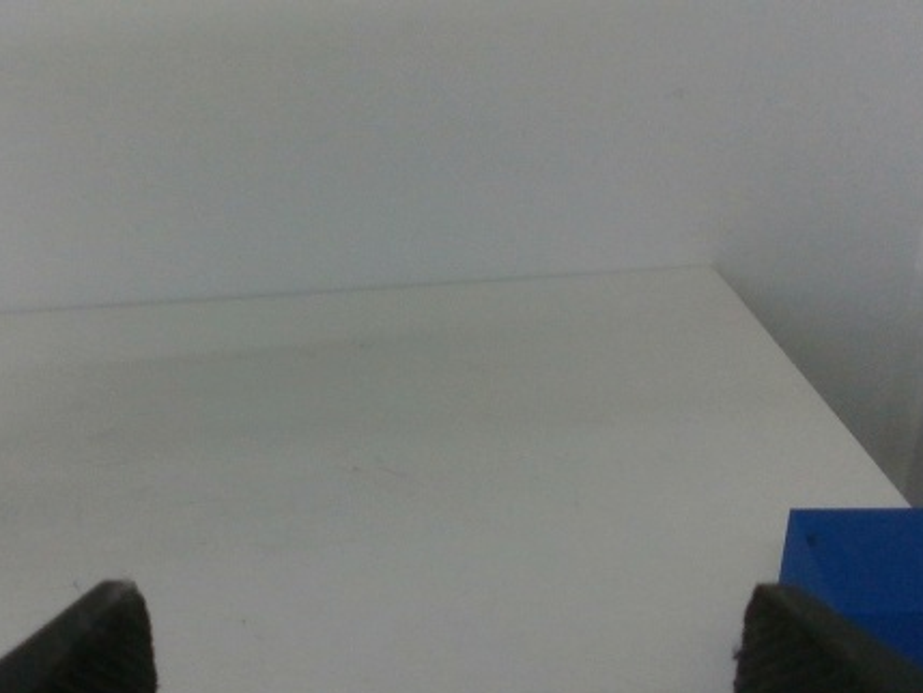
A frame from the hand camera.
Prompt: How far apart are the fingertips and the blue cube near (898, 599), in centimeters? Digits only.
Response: 21

